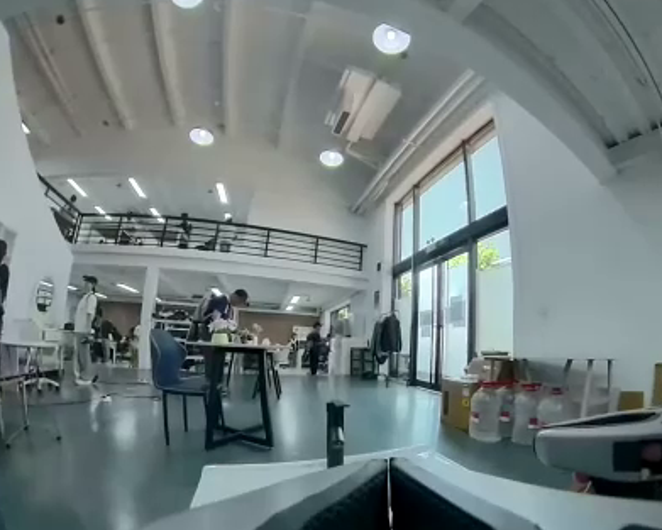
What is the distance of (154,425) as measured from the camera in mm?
1755

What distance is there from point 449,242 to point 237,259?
183.06 inches

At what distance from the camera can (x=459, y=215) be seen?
13.244 ft

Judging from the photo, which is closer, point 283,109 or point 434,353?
point 434,353

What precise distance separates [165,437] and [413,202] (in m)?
5.642

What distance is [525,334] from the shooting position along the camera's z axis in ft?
6.993

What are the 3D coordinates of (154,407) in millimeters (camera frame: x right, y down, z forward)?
(-1970, 1386, 2277)

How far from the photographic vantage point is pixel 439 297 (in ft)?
13.556

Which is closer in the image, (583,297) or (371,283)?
(583,297)

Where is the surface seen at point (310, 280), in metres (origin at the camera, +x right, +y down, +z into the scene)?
(-0.507, 0.368, 6.425)

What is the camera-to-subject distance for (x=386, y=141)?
558.1 cm

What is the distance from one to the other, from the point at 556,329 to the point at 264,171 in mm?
7306

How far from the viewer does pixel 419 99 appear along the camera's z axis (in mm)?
4391

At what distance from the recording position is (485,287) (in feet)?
10.639

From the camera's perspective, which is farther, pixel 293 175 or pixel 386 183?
pixel 293 175

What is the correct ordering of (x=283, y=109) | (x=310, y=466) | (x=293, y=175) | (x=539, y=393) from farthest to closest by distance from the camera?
(x=293, y=175) > (x=283, y=109) > (x=539, y=393) > (x=310, y=466)

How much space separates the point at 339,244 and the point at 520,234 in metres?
4.910

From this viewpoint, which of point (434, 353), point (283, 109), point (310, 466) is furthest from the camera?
point (283, 109)

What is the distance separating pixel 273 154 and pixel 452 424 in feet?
24.614

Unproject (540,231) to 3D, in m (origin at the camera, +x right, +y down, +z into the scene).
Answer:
(2.175, -0.480, 2.206)

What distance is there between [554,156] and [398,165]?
3.501 meters

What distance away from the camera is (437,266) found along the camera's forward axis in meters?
4.349

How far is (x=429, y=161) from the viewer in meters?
4.871
